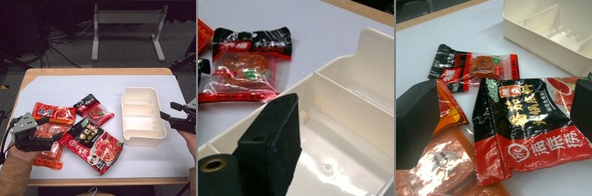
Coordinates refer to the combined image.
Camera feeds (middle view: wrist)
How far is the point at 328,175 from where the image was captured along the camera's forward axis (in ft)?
0.827

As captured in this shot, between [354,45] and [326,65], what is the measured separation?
140 millimetres

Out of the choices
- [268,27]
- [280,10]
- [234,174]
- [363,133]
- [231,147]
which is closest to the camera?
[234,174]

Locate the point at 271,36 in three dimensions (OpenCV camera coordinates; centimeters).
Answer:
(-3.7, -9.6, 42.4)

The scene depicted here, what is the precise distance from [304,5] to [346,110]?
0.322 metres

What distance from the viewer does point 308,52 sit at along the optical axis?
407 mm

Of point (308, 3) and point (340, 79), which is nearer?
point (340, 79)

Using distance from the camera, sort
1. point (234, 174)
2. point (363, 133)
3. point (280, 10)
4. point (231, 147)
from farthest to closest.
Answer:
1. point (280, 10)
2. point (363, 133)
3. point (231, 147)
4. point (234, 174)

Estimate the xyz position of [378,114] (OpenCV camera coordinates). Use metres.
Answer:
(0.076, 0.015, 0.233)

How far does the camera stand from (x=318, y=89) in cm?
28.9

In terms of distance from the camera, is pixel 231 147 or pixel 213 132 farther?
pixel 213 132

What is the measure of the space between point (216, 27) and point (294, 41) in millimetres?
145

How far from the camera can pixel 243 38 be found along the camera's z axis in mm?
428

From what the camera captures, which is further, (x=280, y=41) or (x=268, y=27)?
(x=268, y=27)

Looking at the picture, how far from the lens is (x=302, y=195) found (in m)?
0.242

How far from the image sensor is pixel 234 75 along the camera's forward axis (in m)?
0.349

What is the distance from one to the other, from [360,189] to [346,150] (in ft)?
0.145

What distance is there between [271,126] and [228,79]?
0.280 meters

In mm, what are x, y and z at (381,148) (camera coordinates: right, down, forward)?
(86, 51, 258)

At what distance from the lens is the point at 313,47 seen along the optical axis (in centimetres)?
41.5

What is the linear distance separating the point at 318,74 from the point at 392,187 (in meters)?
0.149

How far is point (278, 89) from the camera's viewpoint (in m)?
0.344

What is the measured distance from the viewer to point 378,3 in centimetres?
177.7
